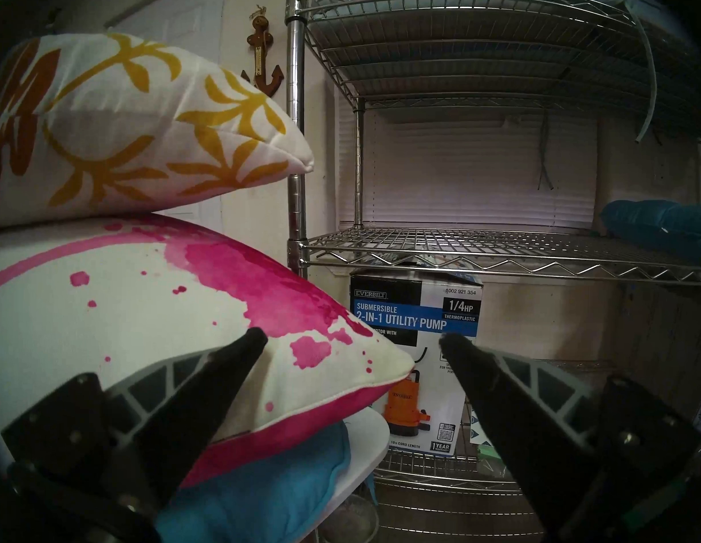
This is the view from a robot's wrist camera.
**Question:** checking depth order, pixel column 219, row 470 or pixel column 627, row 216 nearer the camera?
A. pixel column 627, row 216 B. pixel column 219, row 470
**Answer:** B

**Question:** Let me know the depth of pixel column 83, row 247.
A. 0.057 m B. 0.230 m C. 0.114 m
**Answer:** C

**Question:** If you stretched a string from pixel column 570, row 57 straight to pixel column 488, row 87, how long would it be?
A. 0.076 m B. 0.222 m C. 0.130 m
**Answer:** B

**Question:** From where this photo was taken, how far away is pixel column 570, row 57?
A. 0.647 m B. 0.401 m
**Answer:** B

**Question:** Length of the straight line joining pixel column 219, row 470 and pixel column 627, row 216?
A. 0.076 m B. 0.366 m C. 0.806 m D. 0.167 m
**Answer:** C

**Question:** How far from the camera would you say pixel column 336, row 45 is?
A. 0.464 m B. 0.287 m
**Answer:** A

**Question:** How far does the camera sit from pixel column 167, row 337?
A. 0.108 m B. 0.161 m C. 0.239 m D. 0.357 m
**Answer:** A

